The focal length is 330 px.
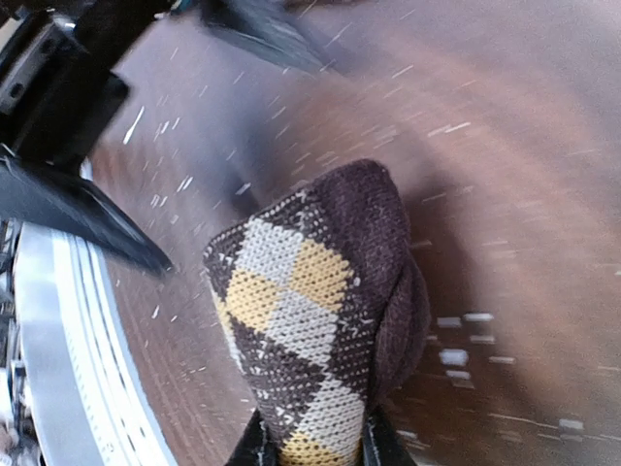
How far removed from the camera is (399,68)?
0.423 ft

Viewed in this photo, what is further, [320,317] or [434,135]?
[434,135]

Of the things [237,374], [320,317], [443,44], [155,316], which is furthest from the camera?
[155,316]

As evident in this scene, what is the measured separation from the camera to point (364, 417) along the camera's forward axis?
66 mm

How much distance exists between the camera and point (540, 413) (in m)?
0.079

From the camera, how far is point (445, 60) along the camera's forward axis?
118mm

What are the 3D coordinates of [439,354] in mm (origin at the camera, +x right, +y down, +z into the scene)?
(43, 43, 102)

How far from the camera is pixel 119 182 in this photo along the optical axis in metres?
0.259

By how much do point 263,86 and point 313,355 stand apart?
155 millimetres

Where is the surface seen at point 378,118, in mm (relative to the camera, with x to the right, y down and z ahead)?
(27, -47, 130)

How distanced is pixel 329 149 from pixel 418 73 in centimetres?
5.2

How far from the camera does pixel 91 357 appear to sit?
9.68 inches

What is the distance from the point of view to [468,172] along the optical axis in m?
0.108

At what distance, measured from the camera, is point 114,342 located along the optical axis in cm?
22.3

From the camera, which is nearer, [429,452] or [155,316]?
[429,452]

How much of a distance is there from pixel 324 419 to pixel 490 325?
0.065 meters

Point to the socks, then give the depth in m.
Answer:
(301, 301), 0.068 m

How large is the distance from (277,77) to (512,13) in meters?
0.125
